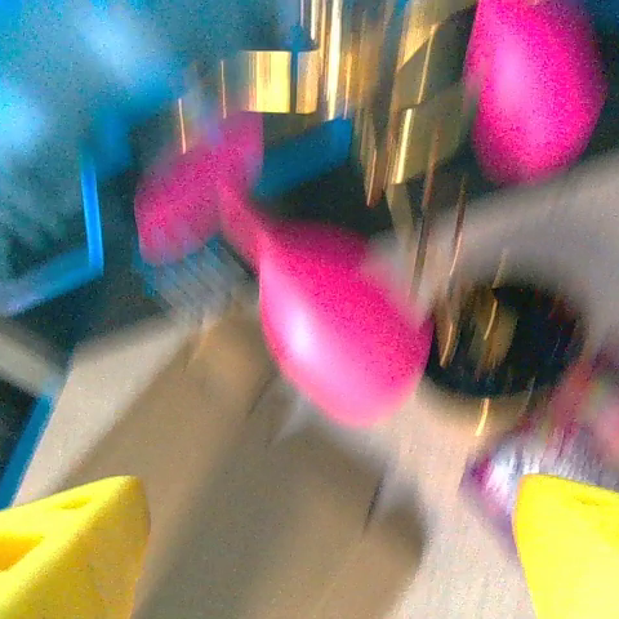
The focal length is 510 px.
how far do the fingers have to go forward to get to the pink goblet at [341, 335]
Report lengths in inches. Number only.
6.9
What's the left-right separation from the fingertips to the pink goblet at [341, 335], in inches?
0.3 to the right
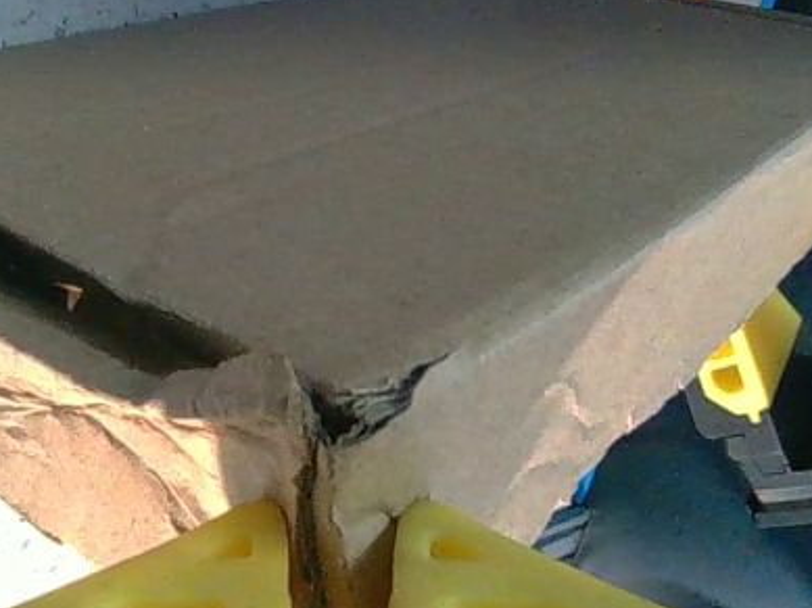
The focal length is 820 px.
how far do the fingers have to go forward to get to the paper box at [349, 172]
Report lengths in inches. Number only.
2.0
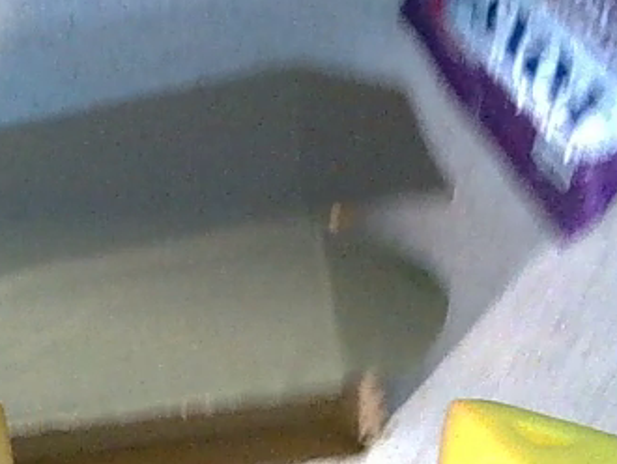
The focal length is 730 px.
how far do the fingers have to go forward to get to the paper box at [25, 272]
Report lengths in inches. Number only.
4.1
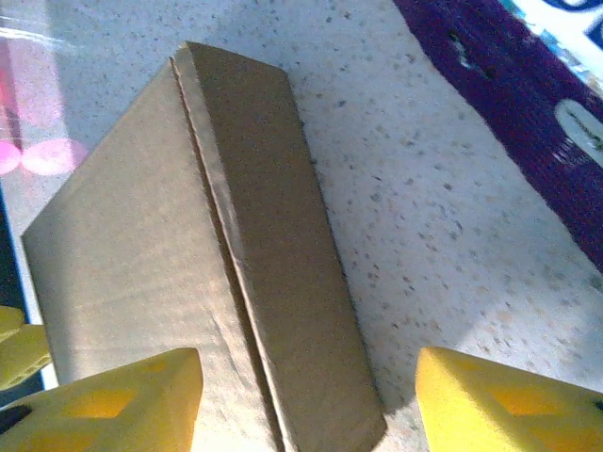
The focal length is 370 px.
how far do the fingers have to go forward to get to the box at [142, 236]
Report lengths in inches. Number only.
2.8
